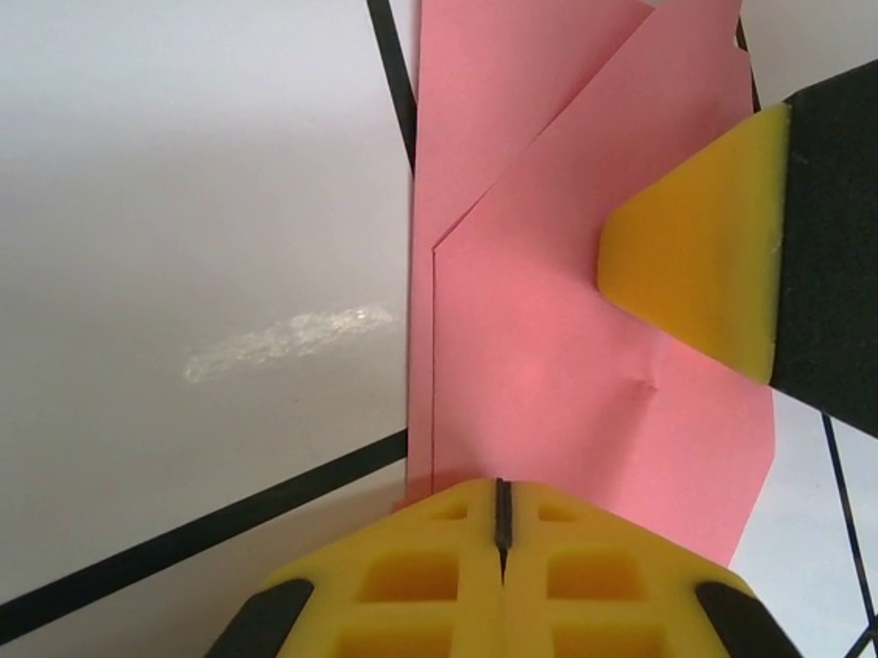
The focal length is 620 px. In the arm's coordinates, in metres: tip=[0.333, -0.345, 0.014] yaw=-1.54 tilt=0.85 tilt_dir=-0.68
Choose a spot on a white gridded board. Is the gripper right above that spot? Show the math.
White gridded board: at (863, 537)
Where the gripper would land: (484, 506)
Error right in the picture ≈ 0.123 m
Error up in the picture ≈ -0.023 m
Picture right, in the arm's axes = (cos(yaw), sin(yaw)) = (cos(-1.54), sin(-1.54)) = (0.031, -1.000)
Picture up, in the arm's axes = (-sin(yaw), cos(yaw)) = (1.000, 0.031)
Move = error right * picture right + error up * picture up = 0.123 * (0.031, -1.000) + (-0.023) * (1.000, 0.031) = (-0.019, -0.124) m
Target = tip + move = (0.333, -0.345) + (-0.019, -0.124) = (0.314, -0.469) m
Distance to move = sqrt((-0.019)^2 + (-0.124)^2) = 0.125 m
Lined up (within 0.02 m)? 0.125 >= 0.02, so no
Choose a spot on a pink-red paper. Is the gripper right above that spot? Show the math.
Pink-red paper: at (565, 94)
Where the gripper would land: (484, 506)
Error right in the picture ≈ 0.016 m
Error up in the picture ≈ 0.074 m
Picture right, in the arm's axes = (cos(yaw), sin(yaw)) = (cos(-1.54), sin(-1.54)) = (0.031, -1.000)
Picture up, in the arm's axes = (-sin(yaw), cos(yaw)) = (1.000, 0.031)
Move = error right * picture right + error up * picture up = 0.016 * (0.031, -1.000) + 0.074 * (1.000, 0.031) = (0.074, -0.014) m
Target = tip + move = (0.333, -0.345) + (0.074, -0.014) = (0.407, -0.359) m
Distance to move = sqrt(0.074^2 + (-0.014)^2) = 0.075 m
Lined up (within 0.02 m)? 0.075 >= 0.02, so no
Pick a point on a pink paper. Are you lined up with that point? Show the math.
Pink paper: at (520, 28)
Where the gripper would land: (484, 506)
Error right in the picture ≈ 0.006 m
Error up in the picture ≈ 0.083 m
Picture right, in the arm's axes = (cos(yaw), sin(yaw)) = (cos(-1.54), sin(-1.54)) = (0.031, -1.000)
Picture up, in the arm's axes = (-sin(yaw), cos(yaw)) = (1.000, 0.031)
Move = error right * picture right + error up * picture up = 0.006 * (0.031, -1.000) + 0.083 * (1.000, 0.031) = (0.083, -0.003) m
Target = tip + move = (0.333, -0.345) + (0.083, -0.003) = (0.416, -0.348) m
Distance to move = sqrt(0.083^2 + (-0.003)^2) = 0.083 m
Lined up (within 0.02 m)? 0.083 >= 0.02, so no
